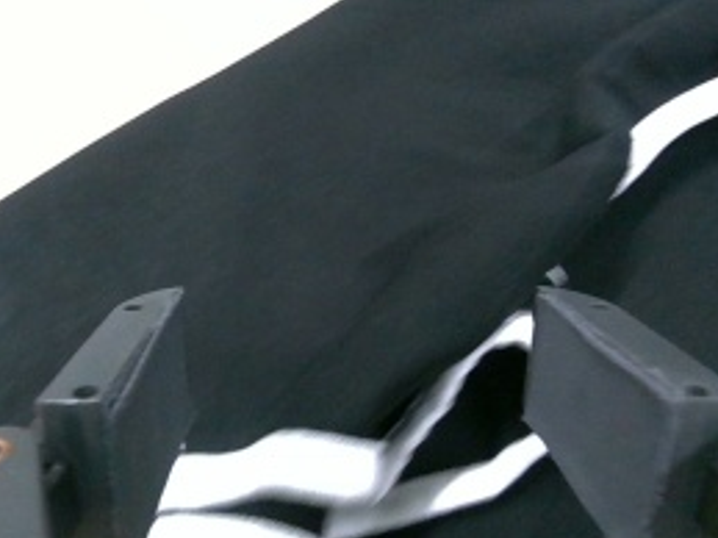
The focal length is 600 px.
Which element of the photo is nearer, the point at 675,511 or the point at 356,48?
the point at 675,511

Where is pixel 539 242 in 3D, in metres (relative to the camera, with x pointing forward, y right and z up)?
(0.176, 0.051, 0.007)

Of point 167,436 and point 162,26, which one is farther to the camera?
point 162,26

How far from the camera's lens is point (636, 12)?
260 mm

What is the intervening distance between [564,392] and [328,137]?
0.157 m

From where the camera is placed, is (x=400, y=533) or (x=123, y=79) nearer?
(x=400, y=533)

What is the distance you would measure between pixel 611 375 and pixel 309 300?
118 millimetres

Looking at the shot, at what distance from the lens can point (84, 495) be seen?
0.071m

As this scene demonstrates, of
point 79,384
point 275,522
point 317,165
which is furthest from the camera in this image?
point 317,165

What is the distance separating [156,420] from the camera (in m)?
0.087

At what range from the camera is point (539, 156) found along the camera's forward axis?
0.221m

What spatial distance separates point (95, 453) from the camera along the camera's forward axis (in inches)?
2.77

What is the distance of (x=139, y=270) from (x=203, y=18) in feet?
0.545

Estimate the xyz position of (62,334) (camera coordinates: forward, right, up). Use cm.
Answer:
(18.8, -9.7, -2.1)

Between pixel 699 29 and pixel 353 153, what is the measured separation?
0.415ft

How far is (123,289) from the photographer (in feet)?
0.654

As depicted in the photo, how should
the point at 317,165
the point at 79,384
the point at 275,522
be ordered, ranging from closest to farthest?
the point at 79,384 → the point at 275,522 → the point at 317,165

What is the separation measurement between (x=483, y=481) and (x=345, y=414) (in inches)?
1.62

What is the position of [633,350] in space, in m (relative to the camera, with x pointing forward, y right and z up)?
(0.087, 0.038, -0.012)

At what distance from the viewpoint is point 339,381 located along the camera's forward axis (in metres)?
0.167

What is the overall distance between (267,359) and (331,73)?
0.129 metres

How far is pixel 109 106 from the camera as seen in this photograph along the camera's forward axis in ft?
0.856

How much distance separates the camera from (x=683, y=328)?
186 millimetres
